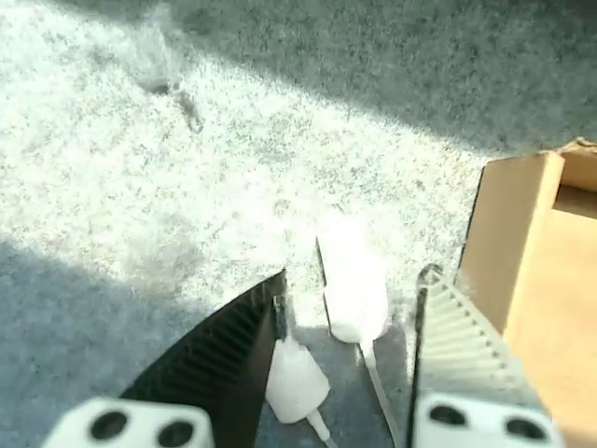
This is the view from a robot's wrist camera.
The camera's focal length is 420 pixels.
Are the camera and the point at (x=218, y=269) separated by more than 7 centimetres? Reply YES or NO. YES.
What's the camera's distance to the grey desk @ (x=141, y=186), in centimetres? 15.7 centimetres.
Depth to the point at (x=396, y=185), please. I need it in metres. 0.164 metres.
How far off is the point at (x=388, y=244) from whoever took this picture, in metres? 0.166 metres.
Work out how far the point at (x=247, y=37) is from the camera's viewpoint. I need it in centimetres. 15.5 centimetres.
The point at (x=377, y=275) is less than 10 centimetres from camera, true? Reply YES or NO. NO.
